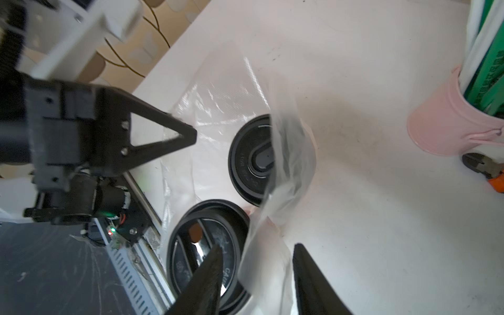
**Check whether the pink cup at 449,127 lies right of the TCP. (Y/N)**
Y

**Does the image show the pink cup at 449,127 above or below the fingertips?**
above

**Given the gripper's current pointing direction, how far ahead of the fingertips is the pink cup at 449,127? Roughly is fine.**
15cm

